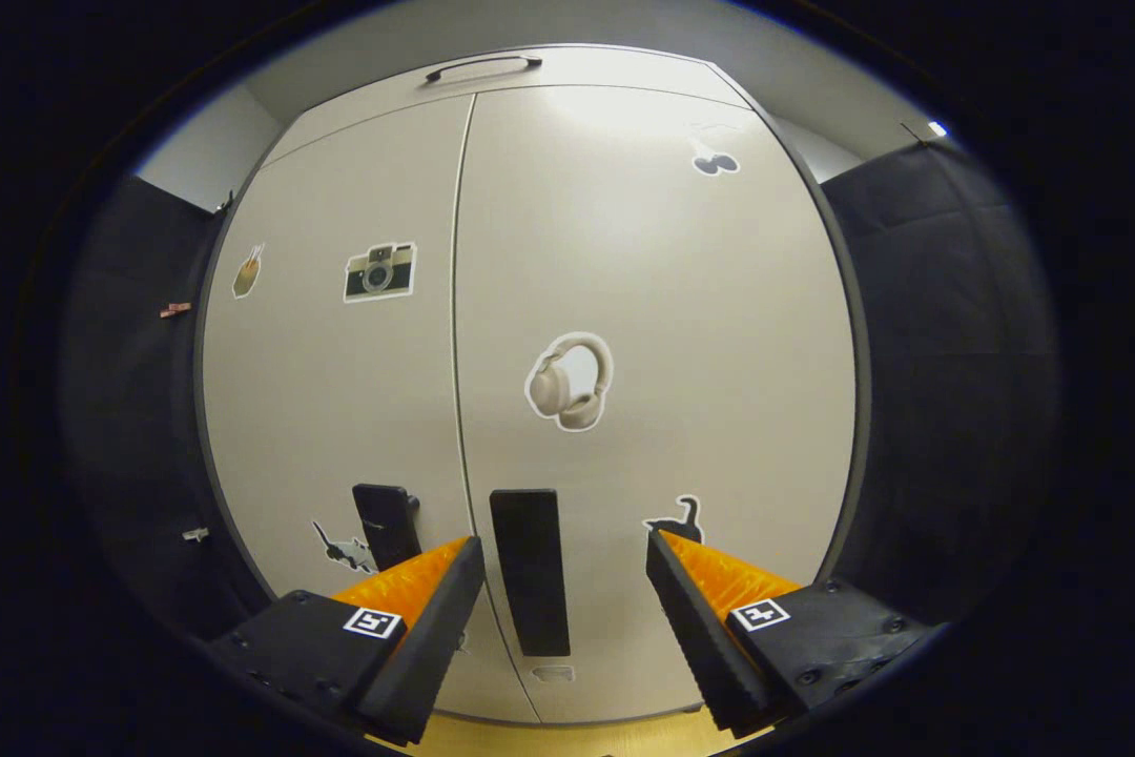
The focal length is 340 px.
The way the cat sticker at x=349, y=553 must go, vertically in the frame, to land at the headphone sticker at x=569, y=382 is up.
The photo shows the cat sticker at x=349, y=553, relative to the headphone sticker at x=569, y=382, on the left.
